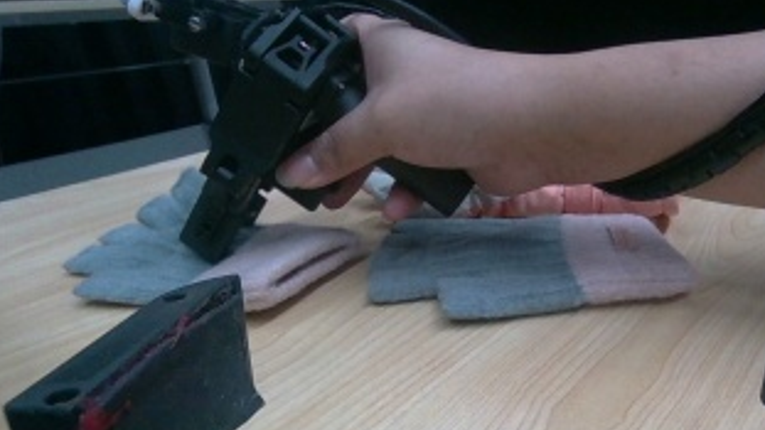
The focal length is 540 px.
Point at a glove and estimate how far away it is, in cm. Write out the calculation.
Location: (503, 269)
Opposite edges: (369, 271), (686, 263)
Apparent span = sqrt((686 - 369)^2 + (271 - 263)^2) = 317 px
Real span ≈ 15.8 cm
Distance = focal length * real span / apparent span = 540 * 15.8 / 317 = 26.9 cm
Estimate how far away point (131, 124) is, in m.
1.769
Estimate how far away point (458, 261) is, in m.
0.278
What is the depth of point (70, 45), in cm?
158.4
